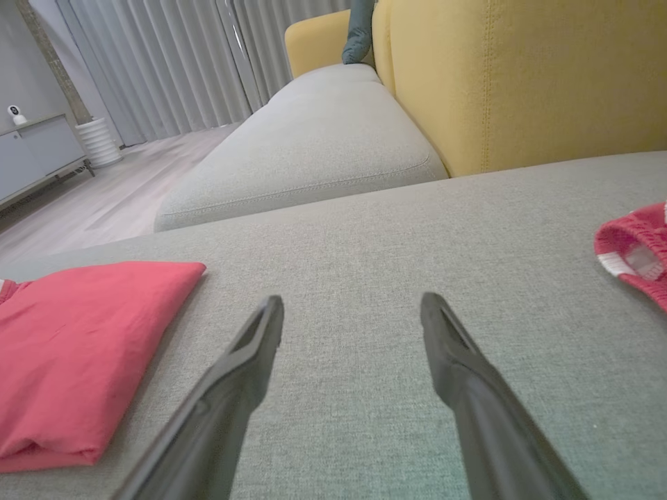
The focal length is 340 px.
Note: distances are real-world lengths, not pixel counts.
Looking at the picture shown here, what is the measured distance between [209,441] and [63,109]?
395.0cm

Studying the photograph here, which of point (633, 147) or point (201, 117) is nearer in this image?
point (633, 147)

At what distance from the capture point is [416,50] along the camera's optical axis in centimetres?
83.0

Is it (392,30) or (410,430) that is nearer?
(410,430)

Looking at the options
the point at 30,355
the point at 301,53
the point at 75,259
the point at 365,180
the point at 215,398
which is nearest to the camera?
the point at 215,398

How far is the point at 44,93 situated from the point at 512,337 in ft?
12.746

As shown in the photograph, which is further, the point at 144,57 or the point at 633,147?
the point at 144,57

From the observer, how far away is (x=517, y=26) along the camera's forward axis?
41.9 cm

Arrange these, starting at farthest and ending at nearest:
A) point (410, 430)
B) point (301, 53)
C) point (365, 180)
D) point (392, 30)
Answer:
point (301, 53) > point (392, 30) > point (365, 180) > point (410, 430)

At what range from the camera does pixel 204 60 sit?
11.167 ft

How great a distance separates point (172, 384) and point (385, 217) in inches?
8.73

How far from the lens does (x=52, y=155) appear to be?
2601mm

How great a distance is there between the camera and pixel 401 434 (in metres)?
0.148

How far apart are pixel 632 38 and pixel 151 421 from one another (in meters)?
0.627

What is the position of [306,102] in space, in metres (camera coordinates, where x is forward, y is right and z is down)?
(1.174, -0.087, -0.486)

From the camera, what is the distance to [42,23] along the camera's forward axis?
2.955m

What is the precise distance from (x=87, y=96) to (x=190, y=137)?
0.955 m

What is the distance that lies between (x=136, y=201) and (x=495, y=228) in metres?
2.155

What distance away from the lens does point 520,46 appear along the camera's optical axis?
16.82 inches

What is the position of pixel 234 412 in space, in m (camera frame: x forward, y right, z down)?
(0.072, -0.021, 0.035)

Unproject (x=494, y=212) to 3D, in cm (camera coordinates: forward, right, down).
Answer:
(29.5, 14.0, -3.3)

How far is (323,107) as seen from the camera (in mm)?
1005

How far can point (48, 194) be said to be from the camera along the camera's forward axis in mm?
2695
